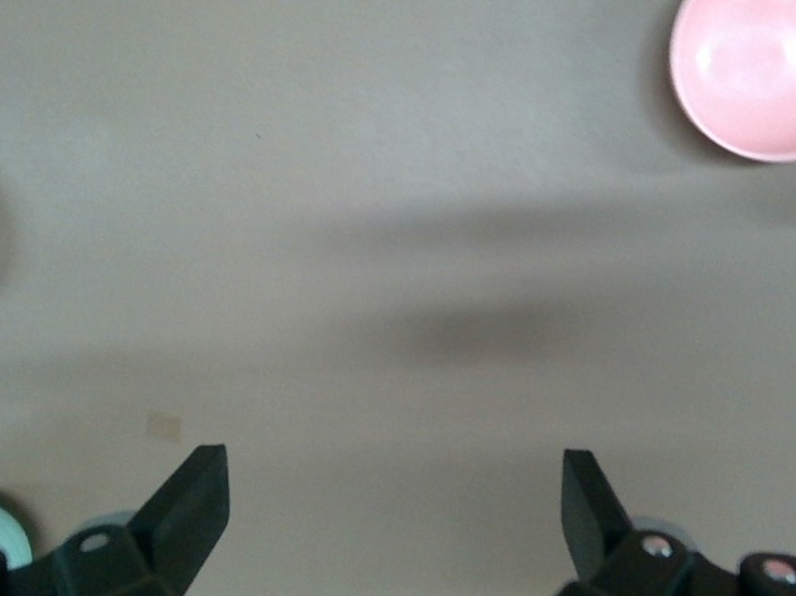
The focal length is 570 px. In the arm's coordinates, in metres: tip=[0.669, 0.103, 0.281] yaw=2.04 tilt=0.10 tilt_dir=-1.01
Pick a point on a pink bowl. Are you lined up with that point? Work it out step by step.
Pink bowl: at (789, 44)
Going straight down, the gripper lands at: (458, 285)
Offset right in the image: about 0.226 m
Offset up in the image: about 0.169 m
Image right, in the arm's axes = (cos(yaw), sin(yaw)) = (cos(2.04), sin(2.04)) = (-0.452, 0.892)
Image up, in the arm's axes = (-sin(yaw), cos(yaw)) = (-0.892, -0.452)
Move = offset right * image right + offset up * image up = 0.226 * (-0.452, 0.892) + 0.169 * (-0.892, -0.452) = (-0.253, 0.125) m
Goal = tip + move = (0.669, 0.103) + (-0.253, 0.125) = (0.416, 0.228) m
Length of the move = sqrt((-0.253)^2 + 0.125^2) = 0.282 m
Lined up (within 0.02 m)? 0.282 >= 0.02, so no
